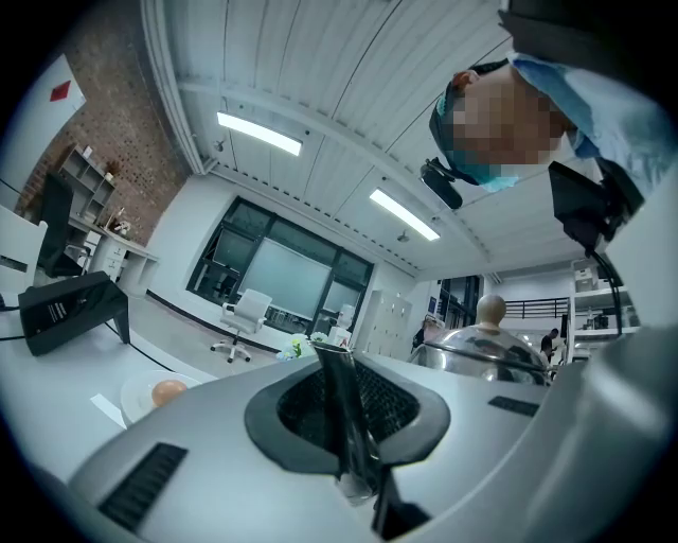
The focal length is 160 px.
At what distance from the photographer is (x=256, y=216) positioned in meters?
3.160

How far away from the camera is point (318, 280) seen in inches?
135.78

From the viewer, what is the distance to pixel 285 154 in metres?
2.023

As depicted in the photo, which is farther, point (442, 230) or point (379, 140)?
point (442, 230)

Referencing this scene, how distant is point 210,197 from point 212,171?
0.590m

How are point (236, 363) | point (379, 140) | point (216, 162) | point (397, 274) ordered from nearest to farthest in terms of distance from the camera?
point (379, 140) → point (236, 363) → point (216, 162) → point (397, 274)

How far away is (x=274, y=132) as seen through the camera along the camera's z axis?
1.323m

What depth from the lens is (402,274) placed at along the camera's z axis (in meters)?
4.025

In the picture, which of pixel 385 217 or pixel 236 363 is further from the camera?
pixel 385 217

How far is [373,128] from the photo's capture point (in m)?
1.360

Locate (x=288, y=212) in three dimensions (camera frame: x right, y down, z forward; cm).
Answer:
(-112.3, -128.4, 315.3)

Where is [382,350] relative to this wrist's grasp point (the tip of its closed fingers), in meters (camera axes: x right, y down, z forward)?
(0.807, 1.483, 2.846)

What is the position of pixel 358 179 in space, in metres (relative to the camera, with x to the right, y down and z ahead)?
(0.242, -1.375, 2.137)

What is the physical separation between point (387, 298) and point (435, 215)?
178.9cm

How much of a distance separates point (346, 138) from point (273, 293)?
2852mm

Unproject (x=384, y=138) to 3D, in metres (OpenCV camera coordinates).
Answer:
(0.463, -1.494, 1.425)

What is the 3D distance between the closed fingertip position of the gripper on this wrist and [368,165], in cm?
231.0

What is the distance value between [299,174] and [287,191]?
2.086ft

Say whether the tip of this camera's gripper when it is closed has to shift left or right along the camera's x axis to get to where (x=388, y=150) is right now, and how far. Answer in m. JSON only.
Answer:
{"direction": "right", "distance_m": 0.529}

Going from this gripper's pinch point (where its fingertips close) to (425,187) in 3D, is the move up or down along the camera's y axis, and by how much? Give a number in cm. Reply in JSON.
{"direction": "up", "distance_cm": 116.9}

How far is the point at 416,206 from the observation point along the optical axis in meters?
2.192

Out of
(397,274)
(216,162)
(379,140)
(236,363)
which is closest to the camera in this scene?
(379,140)

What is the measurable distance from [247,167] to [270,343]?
3.386 m

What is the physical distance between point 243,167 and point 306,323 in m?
3.430

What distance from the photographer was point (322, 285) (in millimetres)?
3468

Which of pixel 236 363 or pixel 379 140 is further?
pixel 236 363

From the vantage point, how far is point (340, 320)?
2.855m
